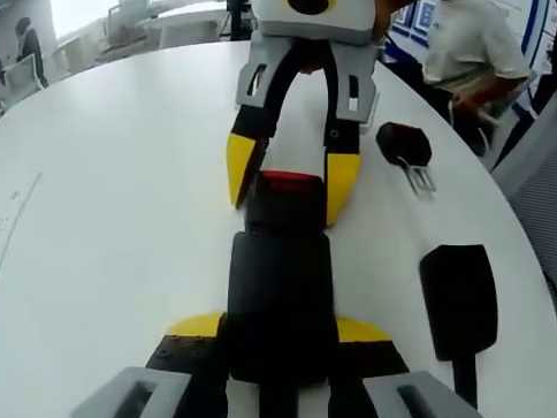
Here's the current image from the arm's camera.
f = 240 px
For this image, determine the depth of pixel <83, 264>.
0.132 m

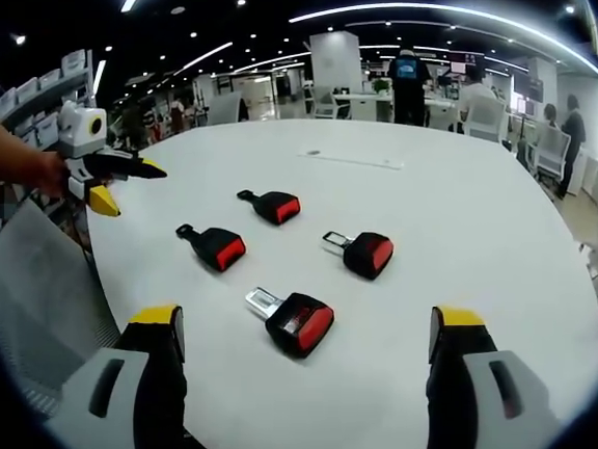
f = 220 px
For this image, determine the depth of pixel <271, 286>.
0.243 m

